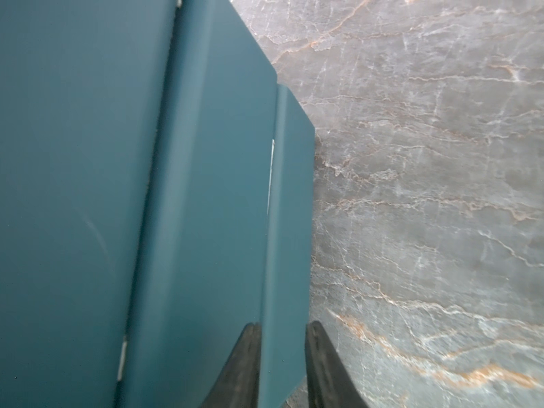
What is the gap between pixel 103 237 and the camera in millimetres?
66

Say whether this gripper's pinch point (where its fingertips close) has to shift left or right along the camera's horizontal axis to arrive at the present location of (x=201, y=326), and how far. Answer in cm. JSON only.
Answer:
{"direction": "left", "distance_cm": 3.1}

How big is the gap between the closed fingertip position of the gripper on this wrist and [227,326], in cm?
2.4

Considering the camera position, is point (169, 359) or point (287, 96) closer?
point (169, 359)

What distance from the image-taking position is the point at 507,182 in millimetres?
146

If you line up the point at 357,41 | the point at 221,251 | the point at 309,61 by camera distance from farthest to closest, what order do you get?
1. the point at 309,61
2. the point at 357,41
3. the point at 221,251

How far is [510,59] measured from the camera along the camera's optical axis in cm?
15.9

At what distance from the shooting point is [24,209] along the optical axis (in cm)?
5.4

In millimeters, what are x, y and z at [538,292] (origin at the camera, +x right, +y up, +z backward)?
(160, -49, -129)

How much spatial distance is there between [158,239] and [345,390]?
0.223 feet

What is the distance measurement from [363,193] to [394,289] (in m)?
0.074

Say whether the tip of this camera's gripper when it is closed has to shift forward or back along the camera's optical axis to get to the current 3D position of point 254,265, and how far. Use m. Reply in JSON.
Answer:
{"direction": "forward", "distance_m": 0.023}

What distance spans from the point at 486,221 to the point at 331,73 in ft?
0.604

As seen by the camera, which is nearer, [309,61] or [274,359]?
[274,359]

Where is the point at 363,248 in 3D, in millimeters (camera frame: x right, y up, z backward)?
(76, -34, -186)

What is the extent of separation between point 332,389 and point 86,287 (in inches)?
2.73

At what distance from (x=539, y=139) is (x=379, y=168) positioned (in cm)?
9.8

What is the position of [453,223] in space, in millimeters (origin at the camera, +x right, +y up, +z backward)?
(130, -13, -158)

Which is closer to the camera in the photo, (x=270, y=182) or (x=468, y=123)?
(x=270, y=182)

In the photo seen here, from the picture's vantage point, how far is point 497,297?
0.453ft

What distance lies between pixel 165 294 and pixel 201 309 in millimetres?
17

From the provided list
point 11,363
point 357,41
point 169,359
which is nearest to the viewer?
point 11,363

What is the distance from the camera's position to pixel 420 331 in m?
0.155

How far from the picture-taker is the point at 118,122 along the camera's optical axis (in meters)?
0.070

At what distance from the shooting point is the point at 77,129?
61 mm

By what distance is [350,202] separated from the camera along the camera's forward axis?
0.199m

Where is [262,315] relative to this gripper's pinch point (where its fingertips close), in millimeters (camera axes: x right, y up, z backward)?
(-10, -7, -30)
